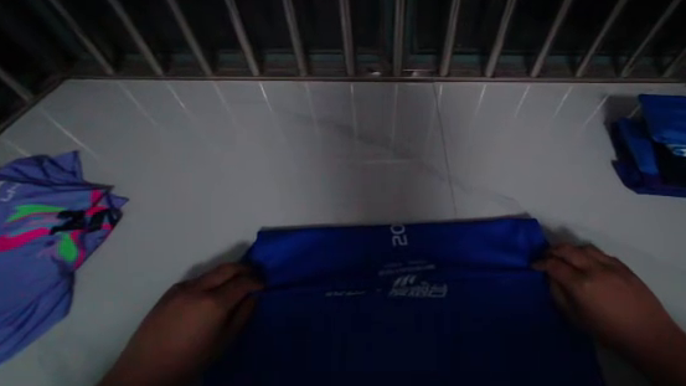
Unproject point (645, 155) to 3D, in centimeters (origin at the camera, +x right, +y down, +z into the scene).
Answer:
(47.9, -6.7, 56.5)

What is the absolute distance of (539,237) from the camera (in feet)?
1.785

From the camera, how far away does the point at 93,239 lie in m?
0.625

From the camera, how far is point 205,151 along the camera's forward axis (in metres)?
1.059

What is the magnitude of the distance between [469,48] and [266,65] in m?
0.470

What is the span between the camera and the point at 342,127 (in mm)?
996

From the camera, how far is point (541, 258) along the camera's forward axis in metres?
0.538

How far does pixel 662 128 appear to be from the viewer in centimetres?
52.4

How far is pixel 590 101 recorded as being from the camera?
0.795 m

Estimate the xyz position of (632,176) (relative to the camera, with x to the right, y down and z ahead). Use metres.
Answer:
(0.463, -0.026, 0.587)

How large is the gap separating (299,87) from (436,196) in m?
0.475

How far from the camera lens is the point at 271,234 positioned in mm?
614

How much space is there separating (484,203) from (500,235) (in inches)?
3.37

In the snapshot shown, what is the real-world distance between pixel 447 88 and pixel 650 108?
0.402 m

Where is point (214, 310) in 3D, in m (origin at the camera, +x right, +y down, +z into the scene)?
(-0.123, 0.142, 0.486)

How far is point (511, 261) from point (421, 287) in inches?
4.85

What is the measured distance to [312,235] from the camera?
0.610 metres

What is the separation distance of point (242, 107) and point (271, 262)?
53.4 cm
